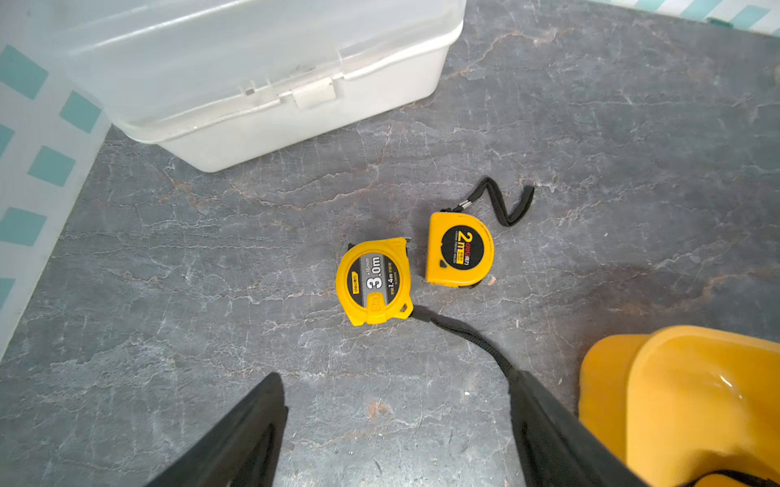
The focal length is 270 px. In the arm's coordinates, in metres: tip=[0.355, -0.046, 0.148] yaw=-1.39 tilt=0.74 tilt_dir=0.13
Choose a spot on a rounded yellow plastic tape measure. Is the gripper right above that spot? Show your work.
Rounded yellow plastic tape measure: at (372, 276)
Going straight down, the gripper lands at: (386, 348)
Gap right in the image ≈ -0.012 m
Gap up in the image ≈ 0.052 m
Image right, in the arm's axes = (cos(yaw), sin(yaw)) = (cos(-1.39), sin(-1.39)) = (0.180, -0.984)
Image up, in the arm's axes = (-sin(yaw), cos(yaw)) = (0.984, 0.180)
Move = gap right × image right + gap up × image up = -0.012 × (0.180, -0.984) + 0.052 × (0.984, 0.180) = (0.049, 0.021) m
New position = tip + move = (0.355, -0.046) + (0.049, 0.021) = (0.404, -0.025) m
Distance to move = √(0.049² + 0.021²) = 0.053 m
Lined up (within 0.02 m)? 0.053 ≥ 0.02, so no
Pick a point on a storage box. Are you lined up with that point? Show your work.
Storage box: at (220, 80)
Going straight down, the gripper lands at: (386, 348)
Gap right in the image ≈ -0.110 m
Gap up in the image ≈ 0.161 m
Image right, in the arm's axes = (cos(yaw), sin(yaw)) = (cos(-1.39), sin(-1.39)) = (0.180, -0.984)
Image up, in the arm's axes = (-sin(yaw), cos(yaw)) = (0.984, 0.180)
Move = gap right × image right + gap up × image up = -0.110 × (0.180, -0.984) + 0.161 × (0.984, 0.180) = (0.139, 0.137) m
New position = tip + move = (0.355, -0.046) + (0.139, 0.137) = (0.494, 0.091) m
Distance to move = √(0.139² + 0.137²) = 0.195 m
Lined up (within 0.02 m)? 0.195 ≥ 0.02, so no
